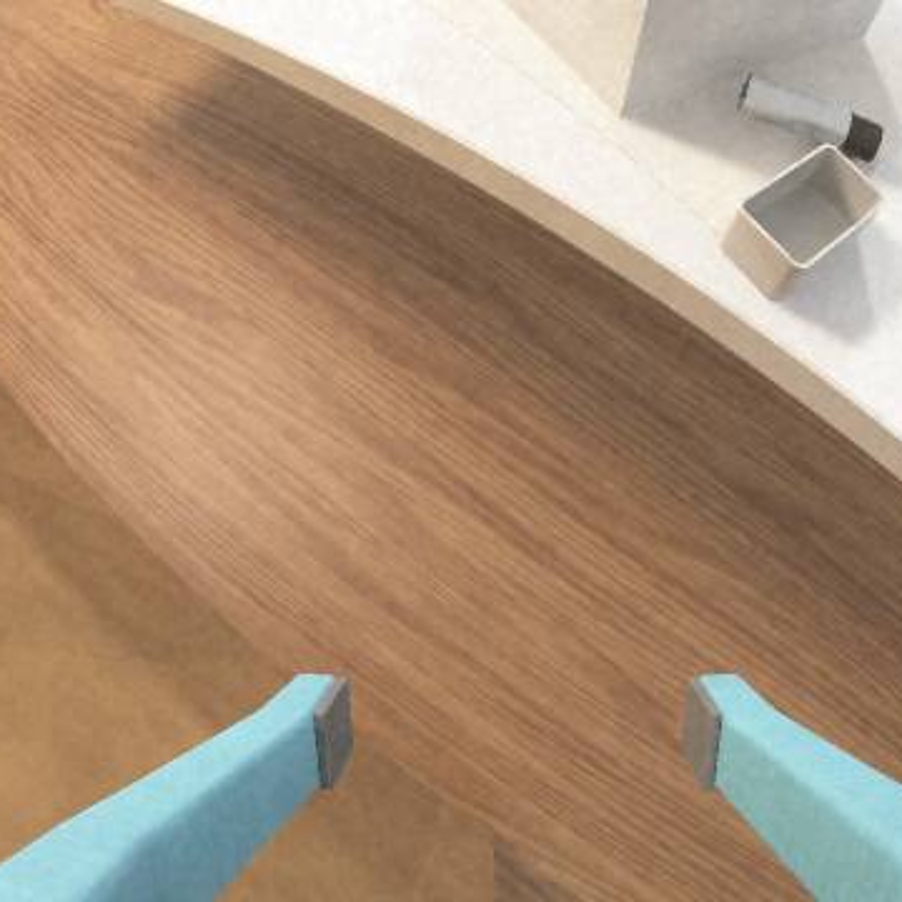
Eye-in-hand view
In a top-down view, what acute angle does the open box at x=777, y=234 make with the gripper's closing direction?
38 degrees
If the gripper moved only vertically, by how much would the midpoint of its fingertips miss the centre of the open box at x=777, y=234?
22.0 centimetres
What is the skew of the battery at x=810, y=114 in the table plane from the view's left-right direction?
20 degrees
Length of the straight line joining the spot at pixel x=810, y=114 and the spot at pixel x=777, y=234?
6.8 centimetres
